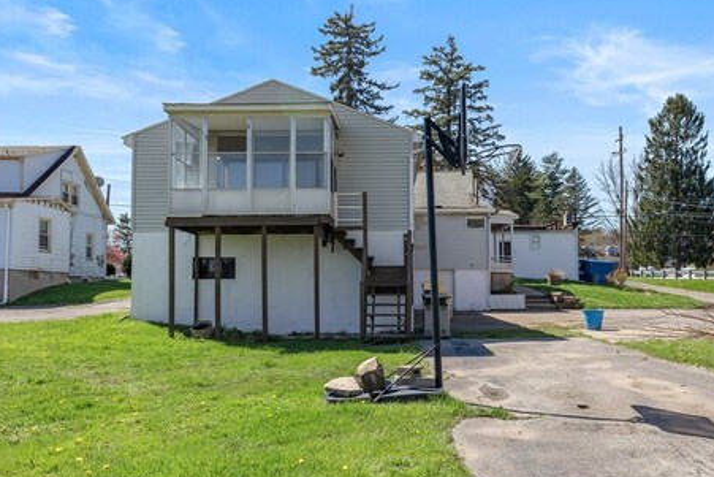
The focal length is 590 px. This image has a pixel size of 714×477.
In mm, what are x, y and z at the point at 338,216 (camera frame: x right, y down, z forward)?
(-475, -568, 15285)

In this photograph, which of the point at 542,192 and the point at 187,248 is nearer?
the point at 187,248

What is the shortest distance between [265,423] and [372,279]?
8613mm

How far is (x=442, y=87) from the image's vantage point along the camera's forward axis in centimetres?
4368

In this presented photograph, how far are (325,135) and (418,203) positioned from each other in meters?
8.61

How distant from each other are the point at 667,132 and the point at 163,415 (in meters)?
46.0

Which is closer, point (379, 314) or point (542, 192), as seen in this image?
point (379, 314)

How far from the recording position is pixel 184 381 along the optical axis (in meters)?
8.44

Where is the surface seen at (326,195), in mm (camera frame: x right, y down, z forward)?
(-691, -999, 13921)

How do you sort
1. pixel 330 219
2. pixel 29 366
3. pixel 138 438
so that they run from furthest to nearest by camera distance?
1. pixel 330 219
2. pixel 29 366
3. pixel 138 438

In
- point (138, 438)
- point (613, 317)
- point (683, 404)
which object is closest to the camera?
point (138, 438)

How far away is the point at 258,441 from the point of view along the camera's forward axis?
17.1 feet

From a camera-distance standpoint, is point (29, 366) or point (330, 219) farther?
point (330, 219)

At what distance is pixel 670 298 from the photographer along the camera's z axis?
78.3ft

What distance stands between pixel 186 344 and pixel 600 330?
10.1 m

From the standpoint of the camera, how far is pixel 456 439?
5.27 metres

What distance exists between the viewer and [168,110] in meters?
14.1

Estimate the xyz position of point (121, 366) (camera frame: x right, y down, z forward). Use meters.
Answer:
(-3.78, 2.06, 9.67)

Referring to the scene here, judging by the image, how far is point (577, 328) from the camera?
49.8 ft

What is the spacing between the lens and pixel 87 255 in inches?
1229

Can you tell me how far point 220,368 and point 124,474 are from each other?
524 cm

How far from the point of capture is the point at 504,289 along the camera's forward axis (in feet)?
77.5

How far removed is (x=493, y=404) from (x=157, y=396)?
4.06 metres
